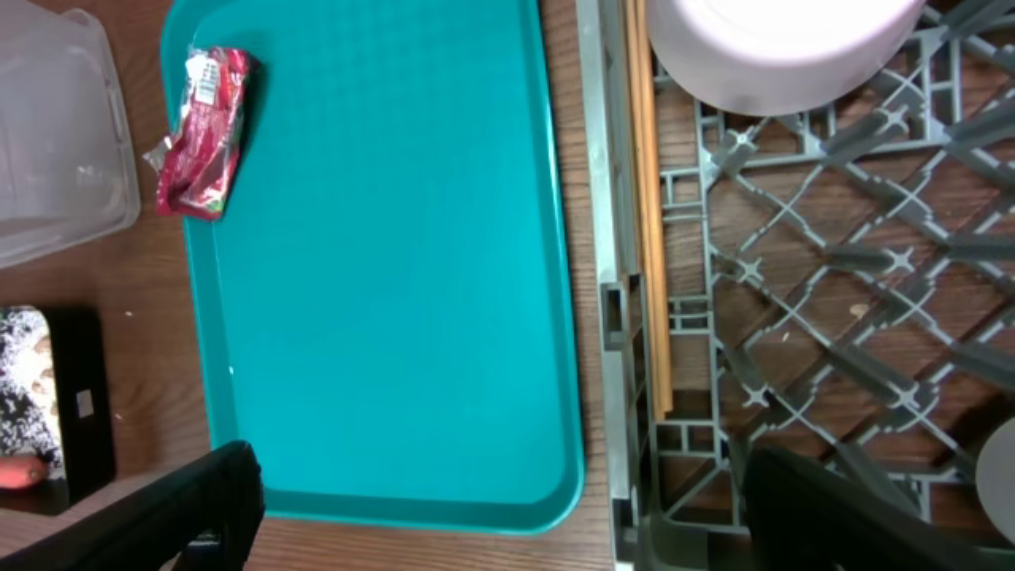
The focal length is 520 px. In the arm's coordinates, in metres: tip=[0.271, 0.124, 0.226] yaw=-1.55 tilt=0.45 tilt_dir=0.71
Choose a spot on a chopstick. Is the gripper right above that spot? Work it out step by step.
Chopstick: at (639, 53)
Going straight down, the gripper lands at: (596, 338)
Offset right in the picture ~ 0.012 m
Offset up in the picture ~ 0.142 m
Picture right, in the arm's axes = (cos(yaw), sin(yaw)) = (cos(-1.55), sin(-1.55)) = (0.021, -1.000)
Picture up, in the arm's axes = (-sin(yaw), cos(yaw)) = (1.000, 0.021)
Move = offset right * picture right + offset up * picture up = 0.012 * (0.021, -1.000) + 0.142 * (1.000, 0.021) = (0.142, -0.009) m
Target = tip + move = (0.271, 0.124) + (0.142, -0.009) = (0.413, 0.115) m
Length of the move = sqrt(0.142**2 + (-0.009)**2) = 0.142 m
Lined up (within 0.02 m)? 0.142 >= 0.02, so no
